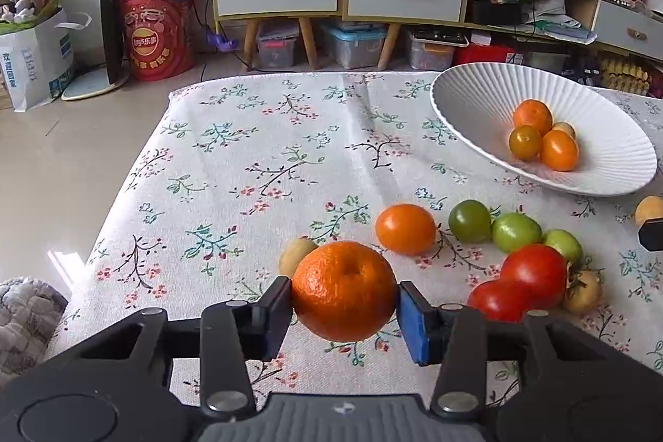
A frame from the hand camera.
Prompt: To have a horizontal scan of the image reach the tan round fruit at <654, 206> only after the smooth orange tomato at <406, 228>, should it begin at the right or left edge?
Options: right | left
Response: left

Prompt: To put a marker next to the smooth orange tomato at <406, 228> on the side nearest the tan round fruit at <654, 206>, should it go on the left or right of the smooth orange tomato at <406, 228> in the photo?
Options: left | right
Response: right

Prompt: Assuming grippers parked at each side edge of the image and the closer one picks things up, will the right gripper pick up the white ribbed plate at <476, 100>?
Options: yes | no
Response: yes

Prompt: If this photo were rotated a quarter turn anticlockwise, which part would the white ribbed plate at <476, 100> end up in, top or bottom?
Options: bottom | top
Response: top

